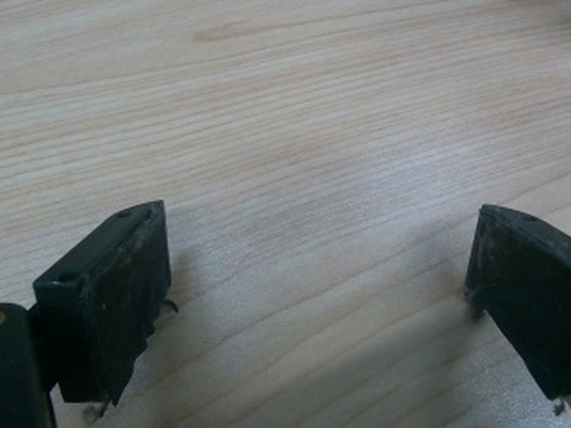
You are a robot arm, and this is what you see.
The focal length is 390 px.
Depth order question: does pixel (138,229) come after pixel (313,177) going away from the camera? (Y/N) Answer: N
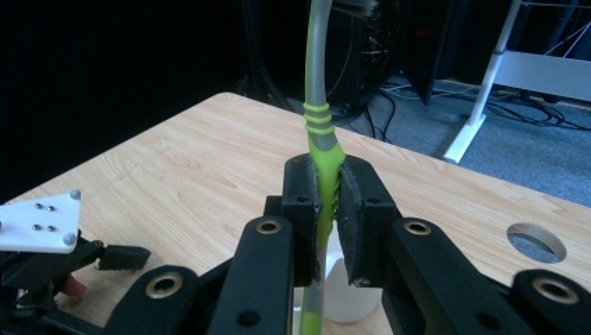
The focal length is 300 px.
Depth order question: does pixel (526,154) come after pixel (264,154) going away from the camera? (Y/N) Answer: Y
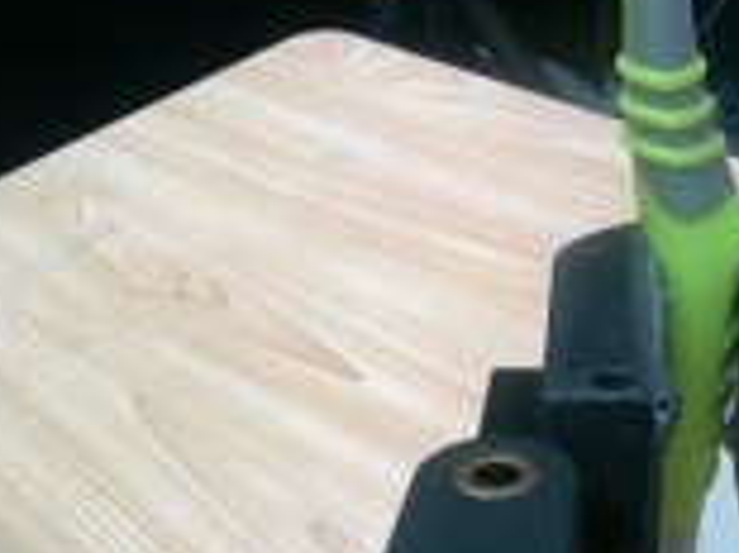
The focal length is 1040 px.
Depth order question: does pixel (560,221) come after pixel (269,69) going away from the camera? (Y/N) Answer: N
